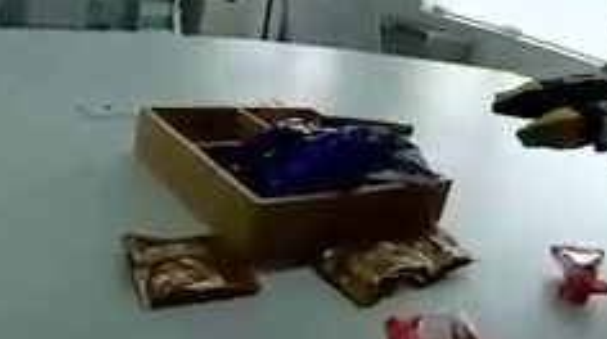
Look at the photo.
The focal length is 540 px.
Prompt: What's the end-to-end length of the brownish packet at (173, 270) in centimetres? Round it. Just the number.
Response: 7

